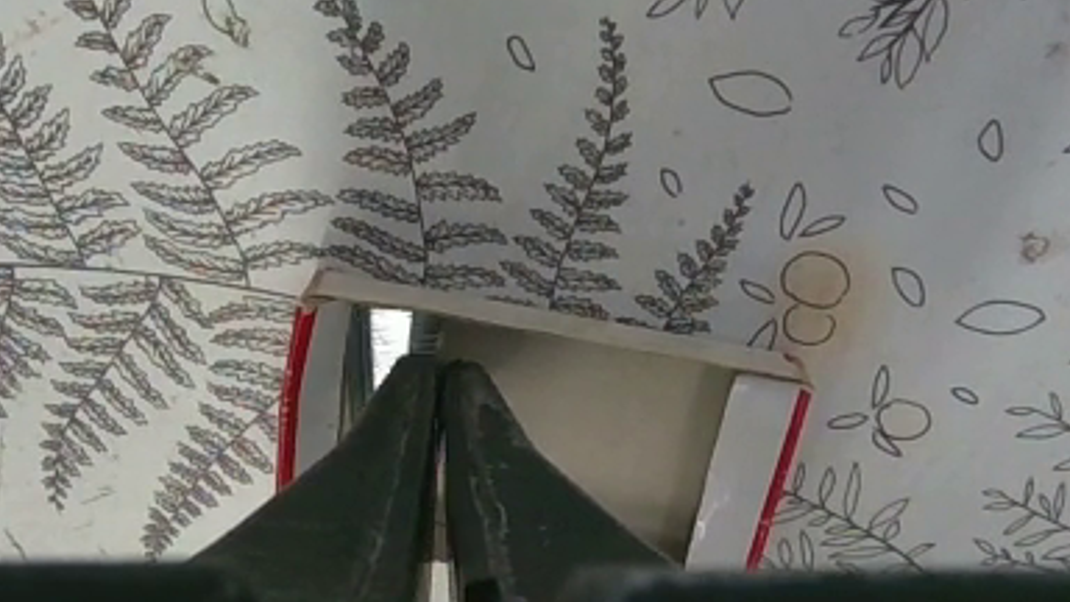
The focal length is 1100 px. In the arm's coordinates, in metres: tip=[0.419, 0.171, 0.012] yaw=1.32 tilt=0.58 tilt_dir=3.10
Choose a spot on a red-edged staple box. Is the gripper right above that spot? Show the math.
Red-edged staple box: pixel (672, 427)
Where the gripper would land: (447, 367)
Offset right in the image ≈ 0.032 m
Offset up in the image ≈ -0.006 m
Image right, in the arm's axes = (cos(yaw), sin(yaw)) = (cos(1.32), sin(1.32)) = (0.248, 0.969)
Image up, in the arm's axes = (-sin(yaw), cos(yaw)) = (-0.969, 0.248)
Move = offset right * image right + offset up * image up = 0.032 * (0.248, 0.969) + (-0.006) * (-0.969, 0.248) = (0.014, 0.030) m
Target = tip + move = (0.419, 0.171) + (0.014, 0.030) = (0.433, 0.201) m
Distance to move = sqrt(0.014^2 + 0.030^2) = 0.033 m
Lined up (within 0.02 m)? 0.033 >= 0.02, so no
